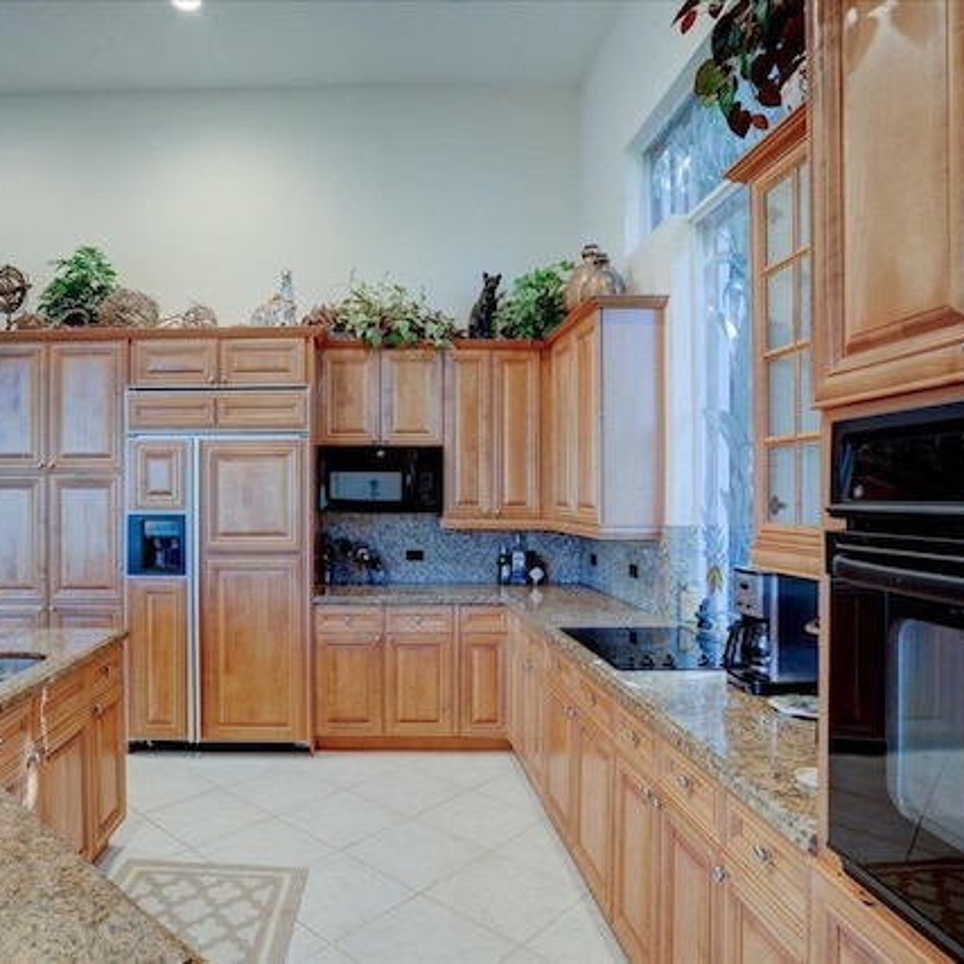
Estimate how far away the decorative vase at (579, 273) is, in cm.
359.4
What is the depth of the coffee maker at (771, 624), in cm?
198.4
